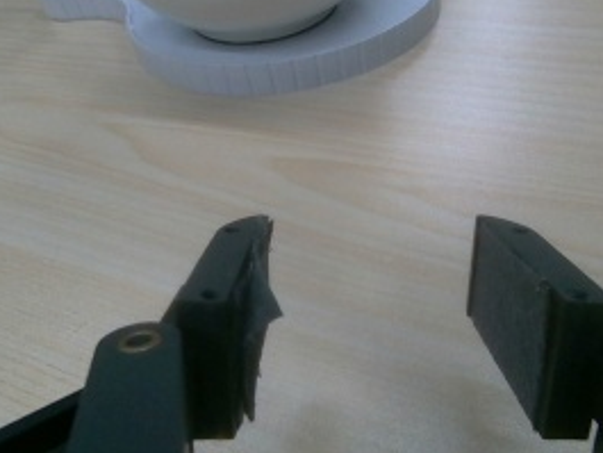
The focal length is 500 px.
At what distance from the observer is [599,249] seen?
0.452 feet

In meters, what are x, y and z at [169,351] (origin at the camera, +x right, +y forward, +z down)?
(-0.017, 0.065, 0.016)

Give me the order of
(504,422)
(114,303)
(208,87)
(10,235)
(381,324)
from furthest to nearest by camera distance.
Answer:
1. (208,87)
2. (10,235)
3. (114,303)
4. (381,324)
5. (504,422)

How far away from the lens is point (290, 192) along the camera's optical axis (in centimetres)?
17.4

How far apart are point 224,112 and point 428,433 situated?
0.153 metres

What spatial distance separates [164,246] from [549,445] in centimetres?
12.3

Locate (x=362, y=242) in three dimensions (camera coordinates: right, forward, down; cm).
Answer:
(1.9, 15.4, 0.5)

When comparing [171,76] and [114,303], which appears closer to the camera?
[114,303]

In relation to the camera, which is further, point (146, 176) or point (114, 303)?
point (146, 176)

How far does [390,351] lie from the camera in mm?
128

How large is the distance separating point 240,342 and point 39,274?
119mm

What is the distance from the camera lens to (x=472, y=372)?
12.0 cm

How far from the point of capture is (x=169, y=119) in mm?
218

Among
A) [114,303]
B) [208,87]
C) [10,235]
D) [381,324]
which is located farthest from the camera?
[208,87]

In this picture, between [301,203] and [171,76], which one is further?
[171,76]

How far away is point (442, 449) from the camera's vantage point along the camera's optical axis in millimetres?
110

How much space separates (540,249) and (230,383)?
0.178ft

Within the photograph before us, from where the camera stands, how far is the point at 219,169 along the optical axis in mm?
189

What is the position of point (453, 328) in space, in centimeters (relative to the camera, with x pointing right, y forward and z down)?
(4.0, 12.9, 2.7)

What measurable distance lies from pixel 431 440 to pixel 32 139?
20.5cm

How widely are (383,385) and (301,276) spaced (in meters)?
0.042

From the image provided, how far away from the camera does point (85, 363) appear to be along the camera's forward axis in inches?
5.55

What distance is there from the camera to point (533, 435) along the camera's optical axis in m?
0.108
